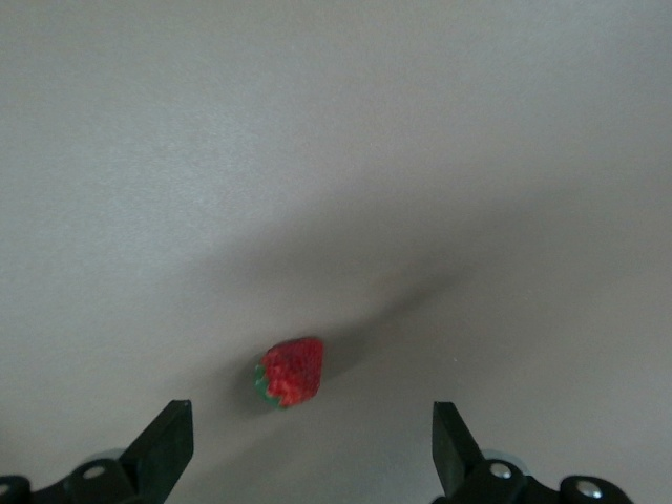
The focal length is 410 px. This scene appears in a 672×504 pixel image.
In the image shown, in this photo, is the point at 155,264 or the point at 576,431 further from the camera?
the point at 576,431

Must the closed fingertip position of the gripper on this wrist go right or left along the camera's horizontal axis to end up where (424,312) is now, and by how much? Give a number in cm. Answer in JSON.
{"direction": "right", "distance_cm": 5.8}

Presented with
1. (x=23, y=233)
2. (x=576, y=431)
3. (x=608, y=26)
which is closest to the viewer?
(x=23, y=233)

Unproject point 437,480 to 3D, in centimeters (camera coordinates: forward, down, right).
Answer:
(23.9, 13.3, 5.8)

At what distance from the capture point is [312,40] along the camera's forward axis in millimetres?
203

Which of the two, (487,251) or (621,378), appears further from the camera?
(621,378)

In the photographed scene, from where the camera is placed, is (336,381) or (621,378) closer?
(336,381)

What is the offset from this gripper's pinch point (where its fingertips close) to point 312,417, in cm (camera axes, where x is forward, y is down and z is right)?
(6.0, 2.7, -0.5)

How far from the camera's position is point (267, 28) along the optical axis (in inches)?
7.85

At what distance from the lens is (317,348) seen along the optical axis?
0.689 feet

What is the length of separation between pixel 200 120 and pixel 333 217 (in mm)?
82

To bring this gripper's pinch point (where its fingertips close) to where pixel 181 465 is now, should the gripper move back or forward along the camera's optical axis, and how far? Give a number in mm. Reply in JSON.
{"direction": "back", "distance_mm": 24}

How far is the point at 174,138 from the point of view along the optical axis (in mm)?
199

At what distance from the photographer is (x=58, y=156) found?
19.2cm

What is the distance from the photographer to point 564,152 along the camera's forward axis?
228 mm

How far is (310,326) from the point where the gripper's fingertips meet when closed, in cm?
6.0

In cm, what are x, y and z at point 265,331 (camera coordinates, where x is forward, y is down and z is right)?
(21.6, 4.0, -3.9)

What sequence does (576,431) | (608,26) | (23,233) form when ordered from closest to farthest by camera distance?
(23,233), (608,26), (576,431)

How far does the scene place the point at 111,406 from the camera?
20.9cm

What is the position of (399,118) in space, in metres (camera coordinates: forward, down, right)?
(0.213, -0.073, 0.032)

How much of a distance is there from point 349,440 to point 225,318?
9.8 cm

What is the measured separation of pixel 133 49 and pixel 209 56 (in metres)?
0.035

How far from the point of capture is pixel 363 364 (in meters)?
0.225

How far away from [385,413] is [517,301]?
9.9cm

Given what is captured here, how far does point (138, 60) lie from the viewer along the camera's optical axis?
0.193 meters

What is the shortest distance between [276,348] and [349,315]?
42 millimetres

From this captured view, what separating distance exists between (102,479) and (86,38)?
7.48 inches
